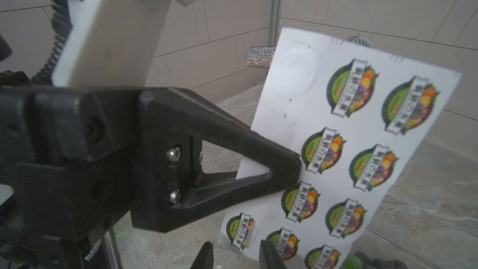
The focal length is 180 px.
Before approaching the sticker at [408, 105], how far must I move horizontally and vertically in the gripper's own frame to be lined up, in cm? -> 7.7 centimetres to the right and 6.8 centimetres up
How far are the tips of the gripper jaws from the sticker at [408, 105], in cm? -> ~10.4 centimetres
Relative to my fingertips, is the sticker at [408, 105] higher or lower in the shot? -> higher
